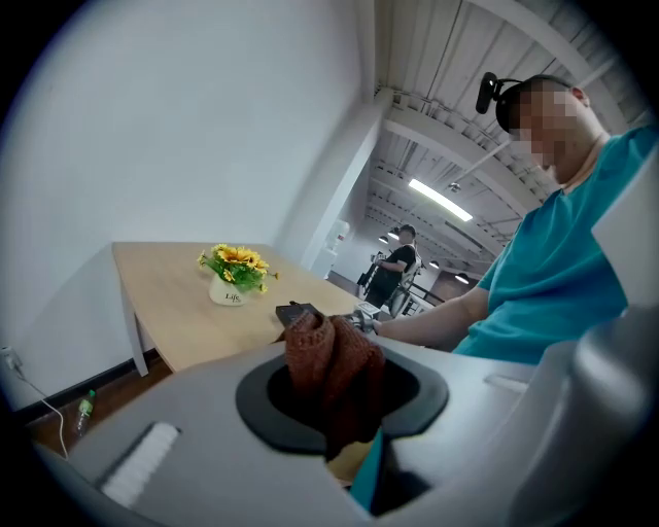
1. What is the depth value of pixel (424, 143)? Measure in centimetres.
143.1 cm
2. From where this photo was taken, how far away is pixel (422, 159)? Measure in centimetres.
212.8 cm
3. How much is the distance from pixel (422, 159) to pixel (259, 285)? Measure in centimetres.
303.4 cm
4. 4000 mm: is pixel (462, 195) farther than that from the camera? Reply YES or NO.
NO
